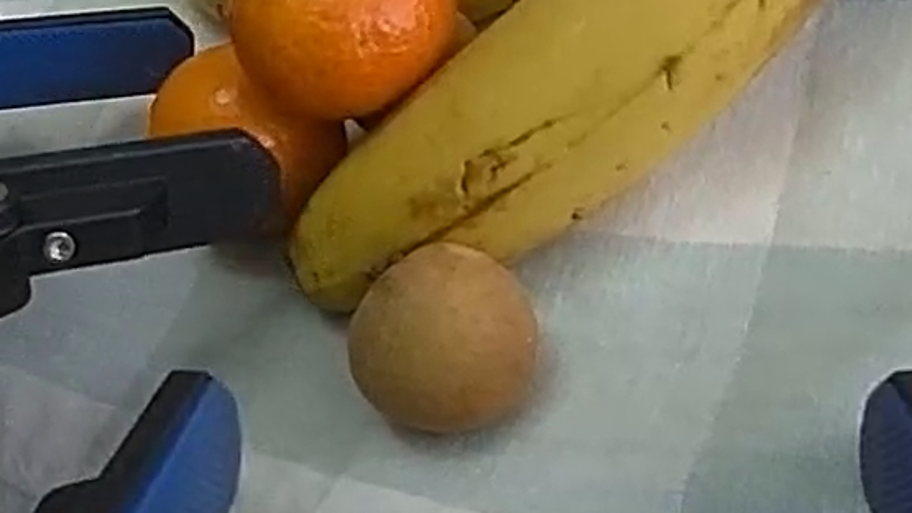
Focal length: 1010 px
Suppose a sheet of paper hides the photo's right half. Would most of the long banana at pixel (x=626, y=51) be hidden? Yes
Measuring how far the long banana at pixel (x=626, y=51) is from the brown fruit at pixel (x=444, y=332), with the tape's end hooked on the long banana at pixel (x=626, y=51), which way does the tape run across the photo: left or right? Left
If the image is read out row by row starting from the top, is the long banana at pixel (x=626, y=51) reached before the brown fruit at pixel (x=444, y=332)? Yes
